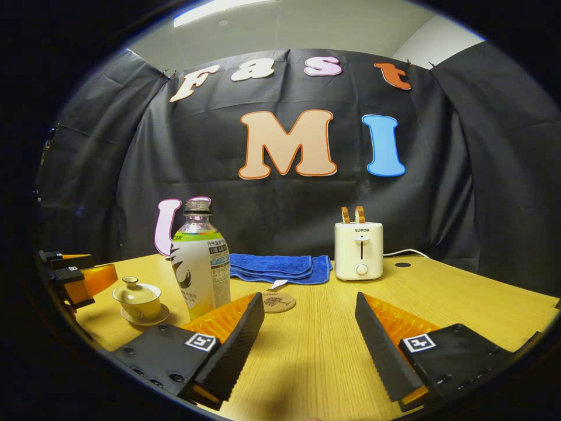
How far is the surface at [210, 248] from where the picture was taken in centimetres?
17.2 cm
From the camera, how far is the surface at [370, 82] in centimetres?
63.4 cm
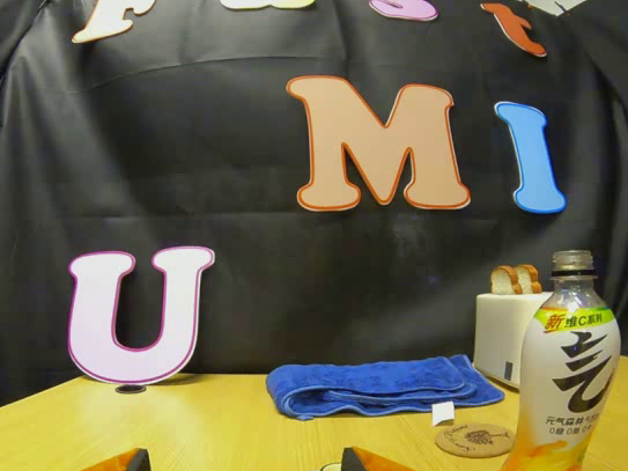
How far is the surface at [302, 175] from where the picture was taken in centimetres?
70.6 cm
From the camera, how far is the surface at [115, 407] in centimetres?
39.9 cm
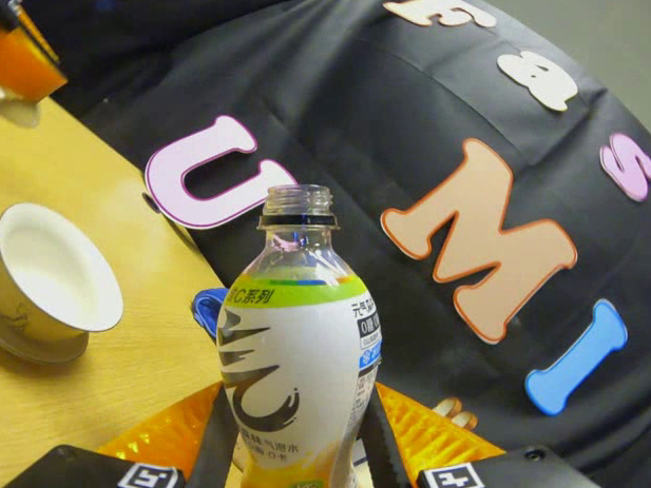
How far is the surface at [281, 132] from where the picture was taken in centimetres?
77.5 cm
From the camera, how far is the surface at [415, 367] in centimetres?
60.8 cm
